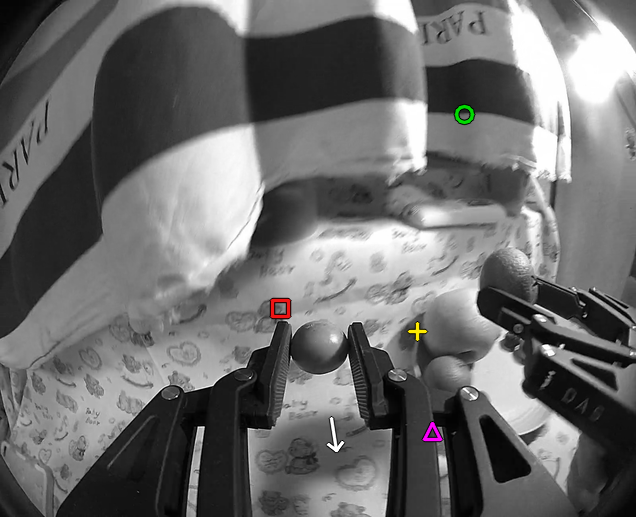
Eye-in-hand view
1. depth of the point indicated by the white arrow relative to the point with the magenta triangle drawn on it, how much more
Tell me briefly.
Looks like 11.4 centimetres.
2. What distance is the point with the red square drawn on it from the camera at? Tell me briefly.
Approximately 20.9 centimetres.
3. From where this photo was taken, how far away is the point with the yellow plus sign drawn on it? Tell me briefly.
Roughly 27.2 centimetres.
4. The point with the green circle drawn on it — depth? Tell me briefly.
Somewhere near 18.9 centimetres.
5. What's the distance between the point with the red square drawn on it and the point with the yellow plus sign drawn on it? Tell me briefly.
About 17.1 centimetres apart.
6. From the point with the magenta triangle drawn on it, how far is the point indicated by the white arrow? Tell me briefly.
~16.0 centimetres
